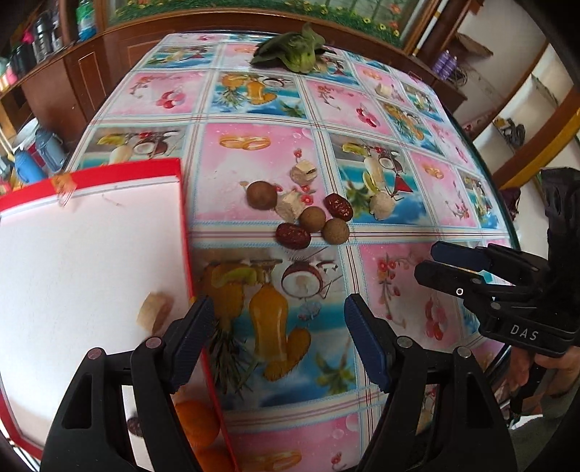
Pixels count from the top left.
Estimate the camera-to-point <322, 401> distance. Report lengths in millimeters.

Around 135 mm.

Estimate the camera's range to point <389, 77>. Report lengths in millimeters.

Maybe 404 mm.

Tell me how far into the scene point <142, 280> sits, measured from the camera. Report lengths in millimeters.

About 140 mm from the camera.

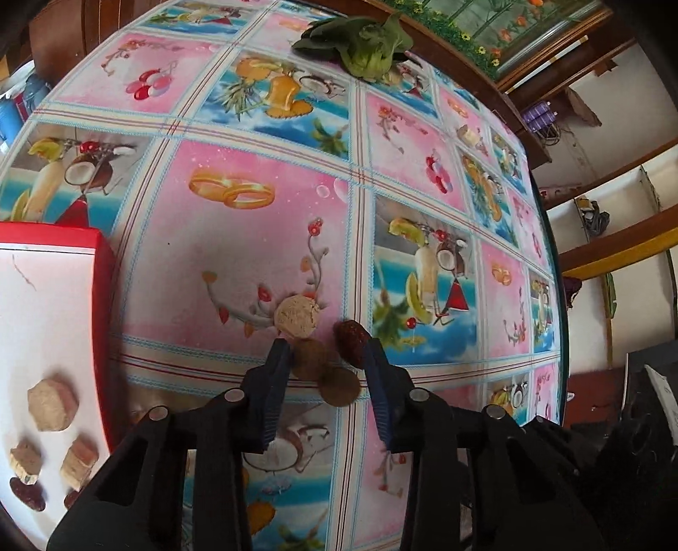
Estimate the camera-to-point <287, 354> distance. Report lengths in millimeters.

Around 113 mm.

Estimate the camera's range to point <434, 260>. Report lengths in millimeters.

Maybe 203 mm.

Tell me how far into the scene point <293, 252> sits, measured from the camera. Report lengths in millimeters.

About 152 mm from the camera.

